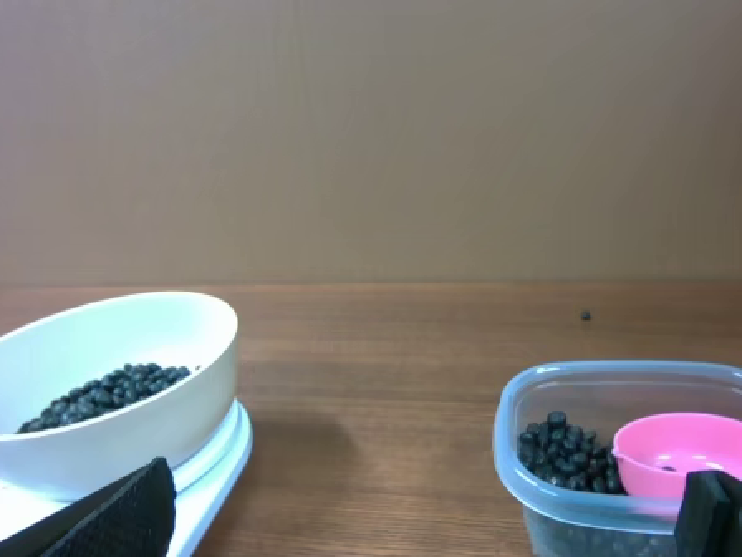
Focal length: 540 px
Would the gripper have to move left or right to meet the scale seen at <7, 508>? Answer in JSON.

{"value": "left"}

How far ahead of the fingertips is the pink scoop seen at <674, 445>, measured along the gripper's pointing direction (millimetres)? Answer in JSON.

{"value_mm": 168}

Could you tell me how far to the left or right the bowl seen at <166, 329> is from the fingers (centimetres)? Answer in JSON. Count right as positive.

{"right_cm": -20.4}

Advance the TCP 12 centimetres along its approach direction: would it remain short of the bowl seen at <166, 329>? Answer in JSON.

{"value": true}

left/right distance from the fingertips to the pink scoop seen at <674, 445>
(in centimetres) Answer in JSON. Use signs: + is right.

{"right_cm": 13.3}

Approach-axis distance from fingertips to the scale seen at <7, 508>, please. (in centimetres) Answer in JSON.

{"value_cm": 16.7}

